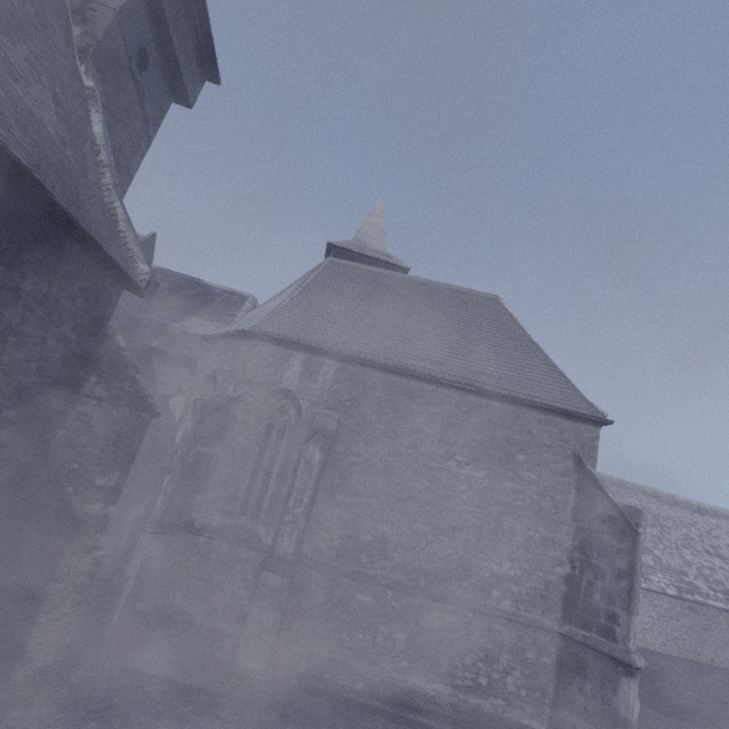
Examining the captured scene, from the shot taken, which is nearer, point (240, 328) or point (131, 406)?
point (131, 406)

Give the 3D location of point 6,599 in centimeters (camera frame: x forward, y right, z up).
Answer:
(608, -549, -360)

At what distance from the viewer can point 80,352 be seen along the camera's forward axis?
6695 mm

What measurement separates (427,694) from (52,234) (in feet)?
37.6

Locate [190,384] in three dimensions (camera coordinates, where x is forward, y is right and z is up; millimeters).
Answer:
(12665, -5559, -629)

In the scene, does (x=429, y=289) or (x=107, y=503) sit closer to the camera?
(x=107, y=503)

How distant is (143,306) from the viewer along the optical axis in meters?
17.2

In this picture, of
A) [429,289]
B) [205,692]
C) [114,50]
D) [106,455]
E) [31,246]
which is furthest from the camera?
[429,289]

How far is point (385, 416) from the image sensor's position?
35.5ft

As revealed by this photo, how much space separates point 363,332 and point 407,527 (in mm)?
5659

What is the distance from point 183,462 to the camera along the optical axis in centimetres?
956

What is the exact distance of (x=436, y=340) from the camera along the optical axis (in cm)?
1243

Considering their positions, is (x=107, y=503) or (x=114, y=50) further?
(x=114, y=50)

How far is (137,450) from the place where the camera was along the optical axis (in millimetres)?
7246

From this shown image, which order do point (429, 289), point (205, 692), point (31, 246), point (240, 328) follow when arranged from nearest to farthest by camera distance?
point (31, 246) < point (205, 692) < point (240, 328) < point (429, 289)

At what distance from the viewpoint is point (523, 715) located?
896cm

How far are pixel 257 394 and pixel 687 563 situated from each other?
27746mm

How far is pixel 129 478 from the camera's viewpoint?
11685mm

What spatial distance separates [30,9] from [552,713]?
16612 millimetres

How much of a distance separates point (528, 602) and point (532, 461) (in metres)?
3.32

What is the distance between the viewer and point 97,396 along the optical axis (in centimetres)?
685

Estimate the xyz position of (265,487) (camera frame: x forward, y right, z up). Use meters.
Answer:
(10.61, -2.65, -3.27)

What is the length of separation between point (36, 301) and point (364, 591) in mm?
8789
